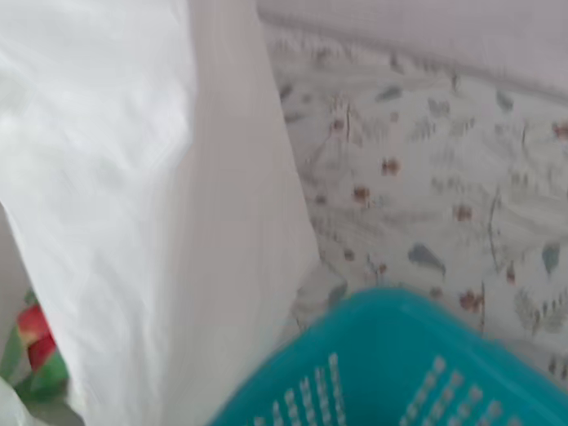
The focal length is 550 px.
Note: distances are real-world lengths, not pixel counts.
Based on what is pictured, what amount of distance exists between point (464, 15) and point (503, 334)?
331 millimetres

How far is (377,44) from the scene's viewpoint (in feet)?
2.10

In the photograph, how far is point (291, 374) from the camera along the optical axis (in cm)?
28.5

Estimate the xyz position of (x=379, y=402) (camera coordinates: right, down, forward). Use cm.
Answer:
(5.5, 10.8, 33.6)

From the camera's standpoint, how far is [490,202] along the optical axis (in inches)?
19.54

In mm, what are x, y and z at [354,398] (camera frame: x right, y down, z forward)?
(40, 105, 333)

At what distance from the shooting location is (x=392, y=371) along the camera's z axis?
1.054ft

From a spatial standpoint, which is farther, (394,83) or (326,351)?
(394,83)

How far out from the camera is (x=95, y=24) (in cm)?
14.4

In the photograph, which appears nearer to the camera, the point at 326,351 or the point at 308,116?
the point at 326,351

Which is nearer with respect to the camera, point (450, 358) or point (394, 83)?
point (450, 358)

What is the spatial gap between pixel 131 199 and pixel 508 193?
416mm

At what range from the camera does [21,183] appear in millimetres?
149

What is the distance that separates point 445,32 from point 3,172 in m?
0.56

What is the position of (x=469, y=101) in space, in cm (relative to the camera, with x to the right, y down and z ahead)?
(16.1, -9.0, 57.6)

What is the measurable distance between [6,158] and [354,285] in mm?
329

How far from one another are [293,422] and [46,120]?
218mm

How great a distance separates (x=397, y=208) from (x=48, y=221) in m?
0.38

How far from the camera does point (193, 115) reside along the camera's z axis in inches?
5.74

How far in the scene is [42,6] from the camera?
0.476 ft

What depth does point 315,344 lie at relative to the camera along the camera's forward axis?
29.3 centimetres
